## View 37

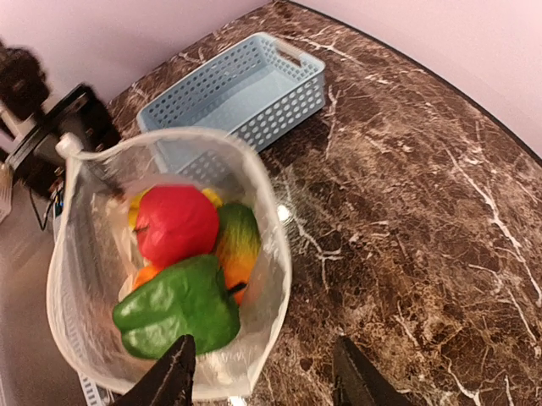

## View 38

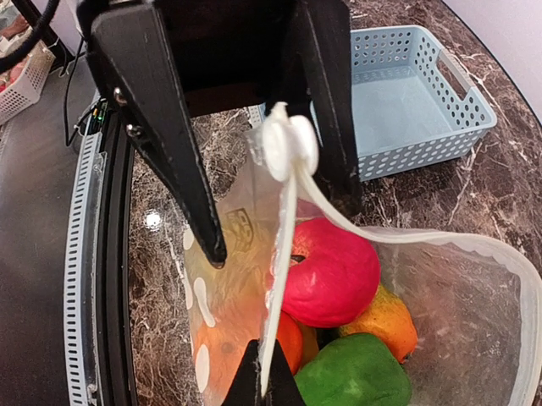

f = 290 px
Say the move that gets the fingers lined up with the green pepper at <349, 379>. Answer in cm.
Right 4.6 cm; down 5.7 cm.
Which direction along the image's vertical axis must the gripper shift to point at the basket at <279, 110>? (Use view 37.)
Up.
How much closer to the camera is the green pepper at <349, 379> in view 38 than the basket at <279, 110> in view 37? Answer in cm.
28.3 cm.
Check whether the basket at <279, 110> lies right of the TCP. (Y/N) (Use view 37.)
Y.
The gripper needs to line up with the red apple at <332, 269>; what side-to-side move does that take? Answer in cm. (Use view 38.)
Right 3.8 cm.
